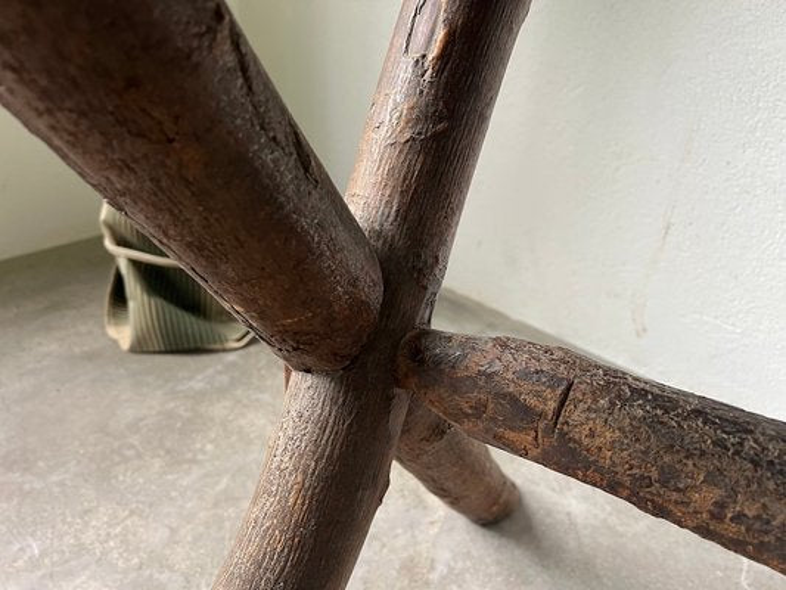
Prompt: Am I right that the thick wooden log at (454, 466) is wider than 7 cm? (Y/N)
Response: N

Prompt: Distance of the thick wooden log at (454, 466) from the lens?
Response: roughly 89.2 cm

